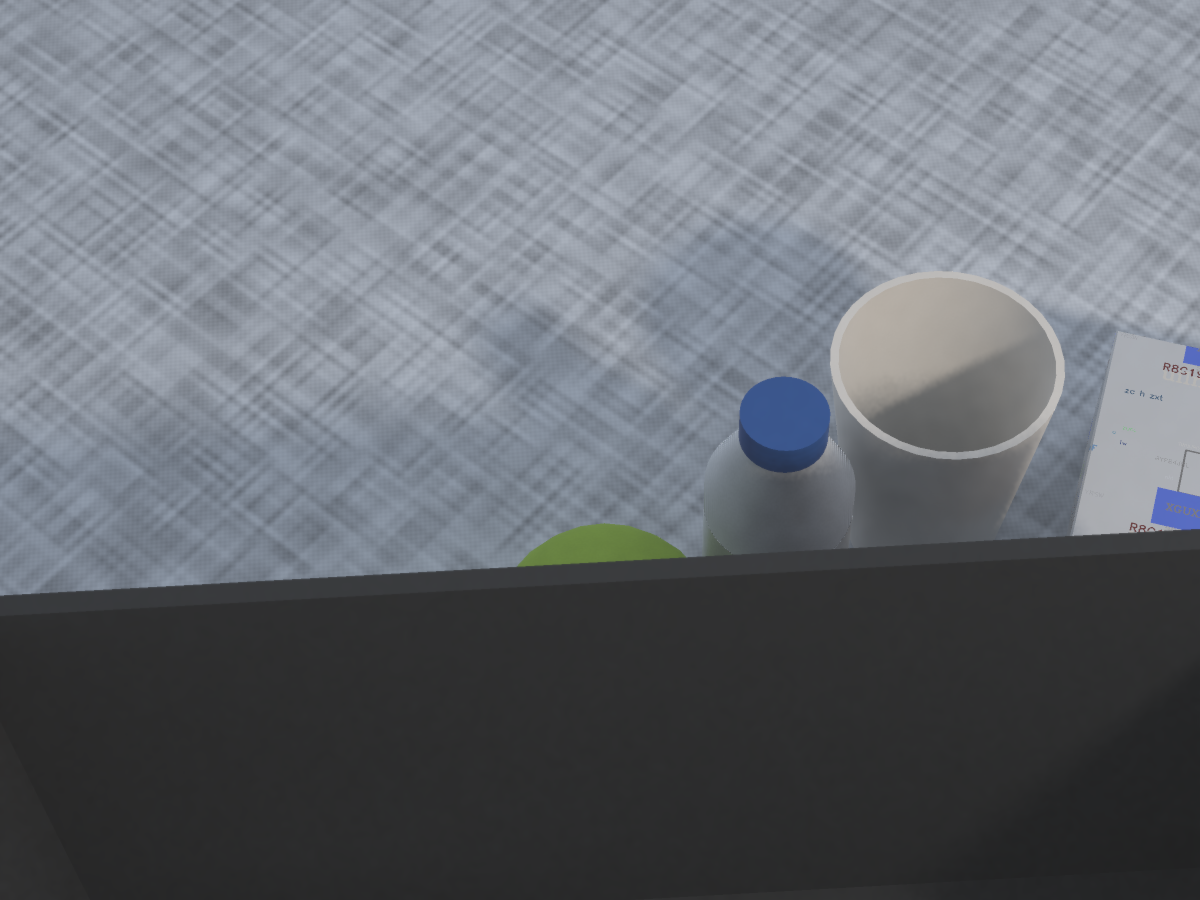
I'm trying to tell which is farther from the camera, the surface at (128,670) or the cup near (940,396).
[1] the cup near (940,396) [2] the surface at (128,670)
[1] the cup near (940,396)
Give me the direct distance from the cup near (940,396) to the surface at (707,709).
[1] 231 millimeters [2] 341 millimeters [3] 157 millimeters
[1] 231 millimeters
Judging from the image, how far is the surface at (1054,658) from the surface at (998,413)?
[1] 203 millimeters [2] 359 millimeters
[1] 203 millimeters
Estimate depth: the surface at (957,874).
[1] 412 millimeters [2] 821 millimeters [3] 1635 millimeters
[2] 821 millimeters
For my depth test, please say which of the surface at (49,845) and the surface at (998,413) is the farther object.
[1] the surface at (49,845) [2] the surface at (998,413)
[2] the surface at (998,413)
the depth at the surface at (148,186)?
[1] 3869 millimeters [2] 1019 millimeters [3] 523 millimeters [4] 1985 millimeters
[2] 1019 millimeters
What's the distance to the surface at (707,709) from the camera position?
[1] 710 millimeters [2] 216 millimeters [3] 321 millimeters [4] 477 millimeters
[1] 710 millimeters
